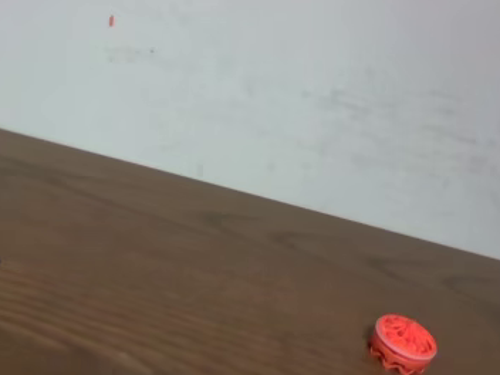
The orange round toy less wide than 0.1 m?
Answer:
yes
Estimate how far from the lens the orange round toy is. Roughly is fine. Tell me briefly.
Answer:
Roughly 0.38 m from the viewpoint.
